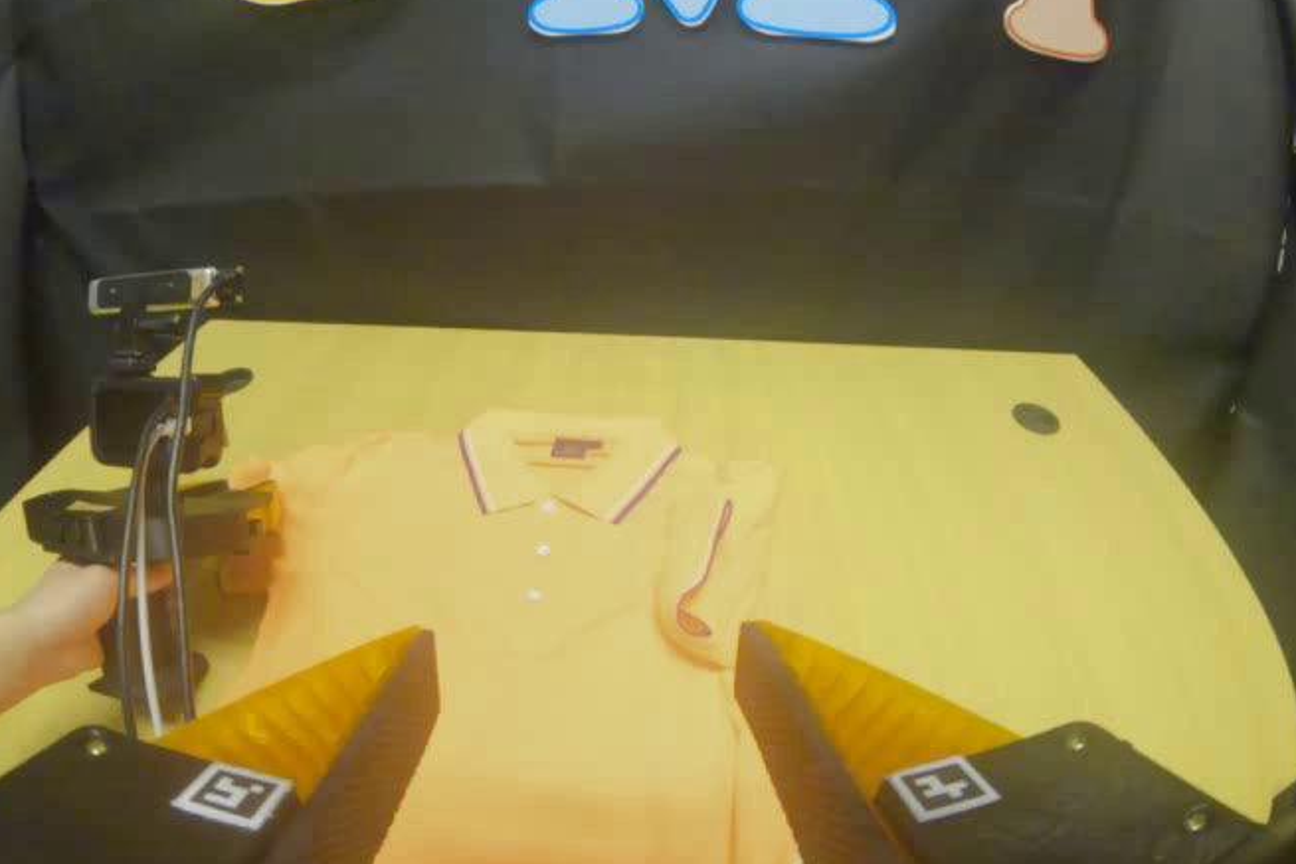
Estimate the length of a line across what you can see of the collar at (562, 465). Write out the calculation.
Actual span ≈ 15.6 cm
Opposite edges: (464, 459), (663, 473)
Apparent span = sqrt((663 - 464)^2 + (473 - 459)^2) = 199 px
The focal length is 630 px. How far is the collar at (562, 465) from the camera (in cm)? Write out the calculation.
Depth = focal length * actual span / apparent span = 630 * 15.6 / 199 = 49.4 cm
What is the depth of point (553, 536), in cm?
41.5
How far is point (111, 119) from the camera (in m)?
0.618
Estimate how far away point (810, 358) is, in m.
0.623
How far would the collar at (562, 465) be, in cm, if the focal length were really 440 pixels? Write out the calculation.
Depth = focal length * actual span / apparent span = 440 * 15.6 / 199 = 34.5 cm
